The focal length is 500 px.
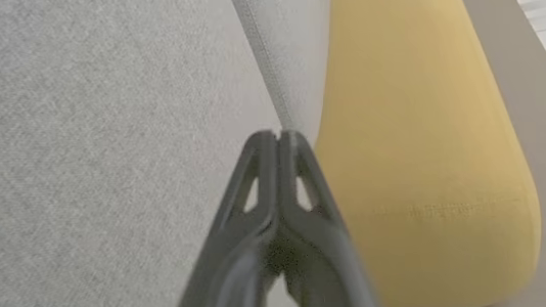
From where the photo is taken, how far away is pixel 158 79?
0.264 metres

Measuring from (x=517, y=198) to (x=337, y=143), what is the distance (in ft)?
0.989

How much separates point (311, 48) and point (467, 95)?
0.337m

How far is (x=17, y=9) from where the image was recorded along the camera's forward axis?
0.178 metres

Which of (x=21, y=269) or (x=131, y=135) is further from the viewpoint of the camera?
(x=131, y=135)

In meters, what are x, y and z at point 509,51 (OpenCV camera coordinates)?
(0.706, -0.304, 1.460)

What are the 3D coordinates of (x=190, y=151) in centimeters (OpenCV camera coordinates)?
(-4.7, -0.1, 28.6)

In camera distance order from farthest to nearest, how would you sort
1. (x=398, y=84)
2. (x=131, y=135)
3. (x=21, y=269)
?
(x=398, y=84) → (x=131, y=135) → (x=21, y=269)

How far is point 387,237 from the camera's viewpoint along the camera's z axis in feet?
2.638

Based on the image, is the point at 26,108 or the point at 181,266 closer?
the point at 26,108

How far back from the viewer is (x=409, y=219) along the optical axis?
2.574 ft

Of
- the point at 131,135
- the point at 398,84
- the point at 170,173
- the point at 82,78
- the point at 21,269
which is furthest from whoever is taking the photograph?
the point at 398,84

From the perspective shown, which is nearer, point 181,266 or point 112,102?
point 112,102

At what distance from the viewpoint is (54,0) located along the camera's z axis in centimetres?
19.5

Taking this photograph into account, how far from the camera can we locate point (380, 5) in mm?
1221

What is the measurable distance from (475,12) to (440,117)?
96.9 cm

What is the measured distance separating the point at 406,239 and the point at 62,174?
26.94 inches

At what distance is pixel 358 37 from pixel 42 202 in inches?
40.91

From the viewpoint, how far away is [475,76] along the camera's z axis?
97.3cm

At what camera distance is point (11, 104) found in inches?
6.76

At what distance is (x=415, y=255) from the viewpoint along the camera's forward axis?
816mm

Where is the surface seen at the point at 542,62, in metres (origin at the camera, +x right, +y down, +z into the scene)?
(0.756, -0.254, 1.372)

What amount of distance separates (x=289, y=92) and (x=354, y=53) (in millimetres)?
438
